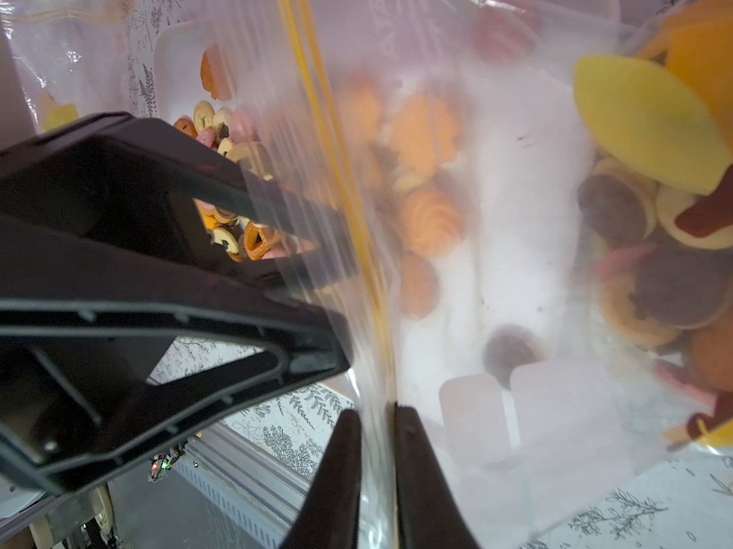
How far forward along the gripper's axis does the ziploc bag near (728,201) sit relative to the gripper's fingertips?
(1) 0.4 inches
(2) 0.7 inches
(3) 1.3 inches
3
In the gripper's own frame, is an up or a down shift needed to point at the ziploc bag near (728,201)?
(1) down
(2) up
2
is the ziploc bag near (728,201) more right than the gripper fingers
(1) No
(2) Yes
2
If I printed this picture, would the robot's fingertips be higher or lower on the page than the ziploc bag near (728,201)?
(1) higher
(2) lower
2
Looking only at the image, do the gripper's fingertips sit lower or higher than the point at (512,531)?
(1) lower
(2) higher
2
